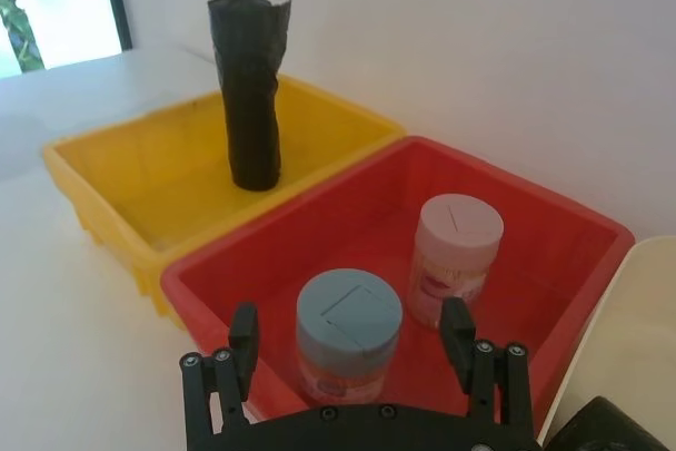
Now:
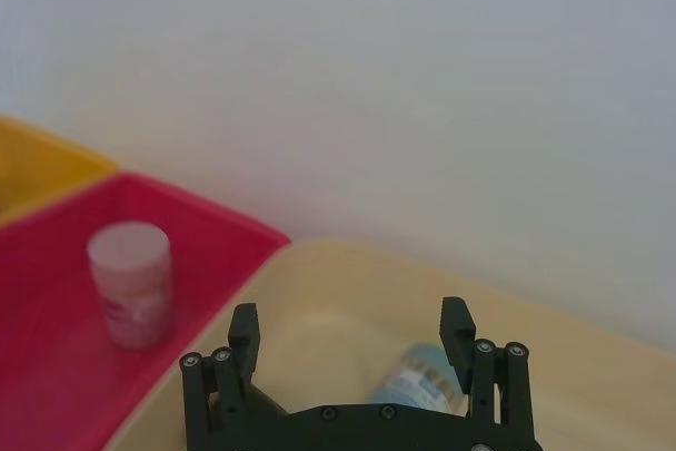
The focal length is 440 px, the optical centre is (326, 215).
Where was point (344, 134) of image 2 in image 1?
out of view
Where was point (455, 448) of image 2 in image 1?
on the gripper
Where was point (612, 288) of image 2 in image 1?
out of view
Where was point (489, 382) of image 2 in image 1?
on the gripper
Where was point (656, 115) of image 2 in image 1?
out of view
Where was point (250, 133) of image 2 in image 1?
[572, 140]
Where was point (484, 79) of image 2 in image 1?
out of view
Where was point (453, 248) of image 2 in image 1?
out of view
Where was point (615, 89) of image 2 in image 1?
out of view
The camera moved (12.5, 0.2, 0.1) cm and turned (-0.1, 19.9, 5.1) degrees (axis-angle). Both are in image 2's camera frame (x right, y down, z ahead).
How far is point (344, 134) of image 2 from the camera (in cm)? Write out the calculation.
In image 1: out of view, so can't triangulate
Depth ≈ 34.2 cm
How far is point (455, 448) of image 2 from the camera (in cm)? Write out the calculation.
In image 1: it moves with the camera, so can't triangulate
Depth ≈ 10.0 cm
